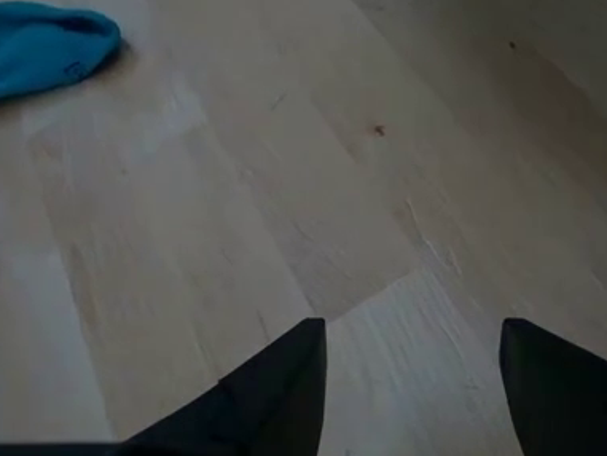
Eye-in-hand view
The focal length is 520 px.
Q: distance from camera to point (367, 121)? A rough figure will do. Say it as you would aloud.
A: Twenty-three centimetres
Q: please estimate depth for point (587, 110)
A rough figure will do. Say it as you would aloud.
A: Nineteen centimetres
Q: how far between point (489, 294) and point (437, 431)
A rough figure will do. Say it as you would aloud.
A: Five centimetres
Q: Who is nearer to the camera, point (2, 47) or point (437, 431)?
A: Point (437, 431)
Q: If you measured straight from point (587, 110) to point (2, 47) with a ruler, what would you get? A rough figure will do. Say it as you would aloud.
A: Thirty centimetres
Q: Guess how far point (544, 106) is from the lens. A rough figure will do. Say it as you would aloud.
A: Twenty centimetres
